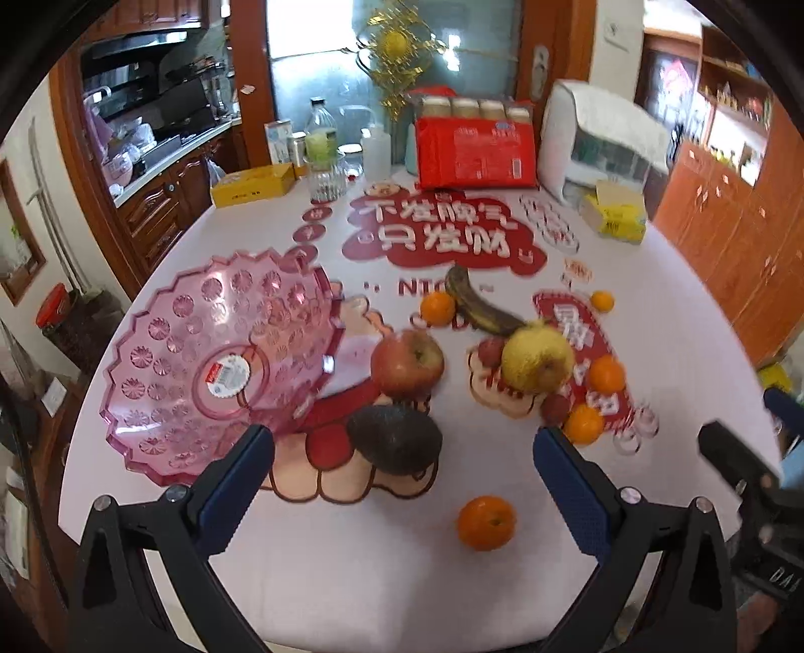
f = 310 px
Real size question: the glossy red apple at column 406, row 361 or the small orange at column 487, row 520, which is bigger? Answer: glossy red apple
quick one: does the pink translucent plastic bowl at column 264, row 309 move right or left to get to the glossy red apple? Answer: right
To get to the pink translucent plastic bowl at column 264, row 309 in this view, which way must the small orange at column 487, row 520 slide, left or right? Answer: left
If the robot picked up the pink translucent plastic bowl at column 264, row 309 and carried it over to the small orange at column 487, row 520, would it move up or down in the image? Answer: down
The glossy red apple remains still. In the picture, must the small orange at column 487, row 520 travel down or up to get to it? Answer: up
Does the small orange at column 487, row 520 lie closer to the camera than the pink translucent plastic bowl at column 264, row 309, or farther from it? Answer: closer
